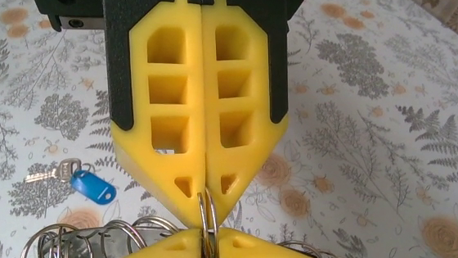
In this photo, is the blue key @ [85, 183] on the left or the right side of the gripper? left
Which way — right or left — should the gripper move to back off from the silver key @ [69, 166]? right
